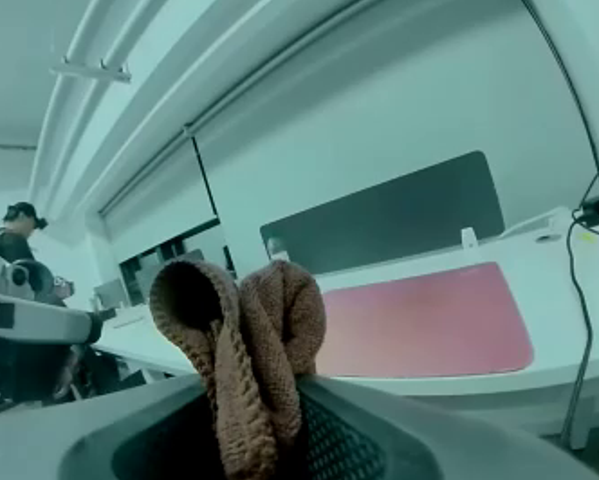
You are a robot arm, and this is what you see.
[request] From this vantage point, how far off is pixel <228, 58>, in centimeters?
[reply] Maybe 113.7 centimeters.
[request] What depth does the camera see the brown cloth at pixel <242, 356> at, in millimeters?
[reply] Looks like 82 millimeters.
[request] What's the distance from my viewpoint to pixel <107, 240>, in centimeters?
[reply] Roughly 245.7 centimeters.
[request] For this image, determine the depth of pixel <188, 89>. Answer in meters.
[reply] Approximately 1.263 meters.
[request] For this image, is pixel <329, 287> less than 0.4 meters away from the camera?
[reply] No
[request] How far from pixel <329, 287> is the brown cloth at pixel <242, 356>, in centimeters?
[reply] I'd say 75.5 centimeters.
